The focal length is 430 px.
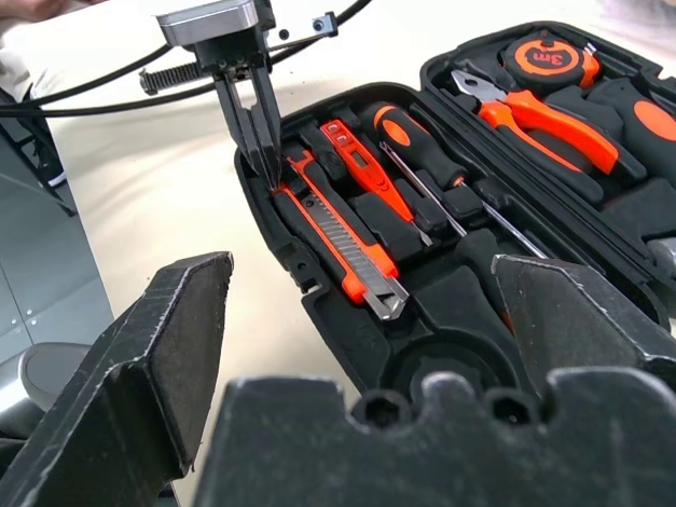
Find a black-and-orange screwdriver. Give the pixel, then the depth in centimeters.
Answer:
[412, 144], 27.4 centimeters

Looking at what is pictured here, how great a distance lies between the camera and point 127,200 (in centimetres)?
30.2

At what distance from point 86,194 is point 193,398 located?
29.3 cm

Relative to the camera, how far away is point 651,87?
0.916 ft

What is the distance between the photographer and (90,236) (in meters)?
0.284

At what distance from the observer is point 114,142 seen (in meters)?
0.342

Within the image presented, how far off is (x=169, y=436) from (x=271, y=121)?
0.701ft

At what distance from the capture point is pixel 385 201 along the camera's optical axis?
252 millimetres

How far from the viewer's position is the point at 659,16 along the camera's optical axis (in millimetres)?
347

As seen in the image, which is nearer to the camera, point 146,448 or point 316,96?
point 146,448

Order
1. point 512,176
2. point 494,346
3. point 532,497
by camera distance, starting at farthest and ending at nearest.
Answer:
point 512,176 > point 494,346 > point 532,497

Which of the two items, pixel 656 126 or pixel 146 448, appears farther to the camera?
pixel 656 126

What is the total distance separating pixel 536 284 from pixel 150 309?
6.9cm

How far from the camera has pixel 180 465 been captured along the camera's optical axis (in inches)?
2.65

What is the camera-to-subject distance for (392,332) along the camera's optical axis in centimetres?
20.6

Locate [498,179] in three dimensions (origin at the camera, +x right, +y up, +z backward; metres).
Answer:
(0.094, 0.043, -0.251)

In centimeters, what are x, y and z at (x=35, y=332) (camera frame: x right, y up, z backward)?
(-85.2, -22.3, -119.5)

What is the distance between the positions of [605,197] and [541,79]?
0.107 metres
